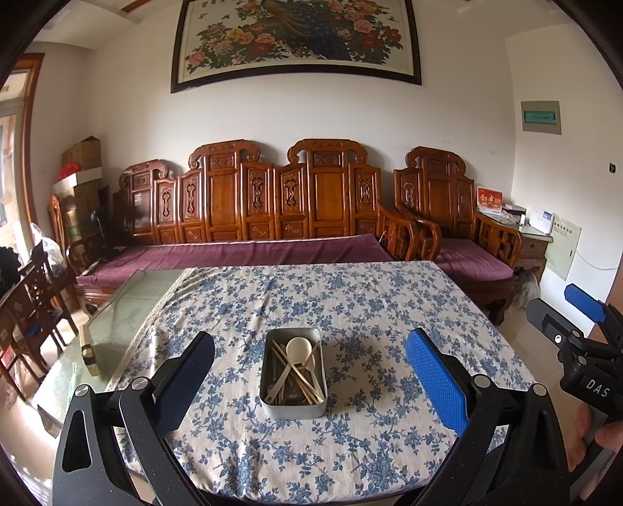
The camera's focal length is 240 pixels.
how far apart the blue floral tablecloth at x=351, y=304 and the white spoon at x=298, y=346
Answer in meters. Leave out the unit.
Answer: 0.26
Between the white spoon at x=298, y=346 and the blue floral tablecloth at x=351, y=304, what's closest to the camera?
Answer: white spoon
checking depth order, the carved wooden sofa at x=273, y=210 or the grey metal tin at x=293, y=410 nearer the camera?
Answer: grey metal tin
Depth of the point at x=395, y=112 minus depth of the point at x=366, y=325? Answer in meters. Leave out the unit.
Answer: 0.73
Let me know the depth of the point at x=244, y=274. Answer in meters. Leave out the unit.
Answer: 0.89
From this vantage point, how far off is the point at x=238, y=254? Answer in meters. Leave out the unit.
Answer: 1.34
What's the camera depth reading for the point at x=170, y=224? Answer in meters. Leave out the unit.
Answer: 1.52
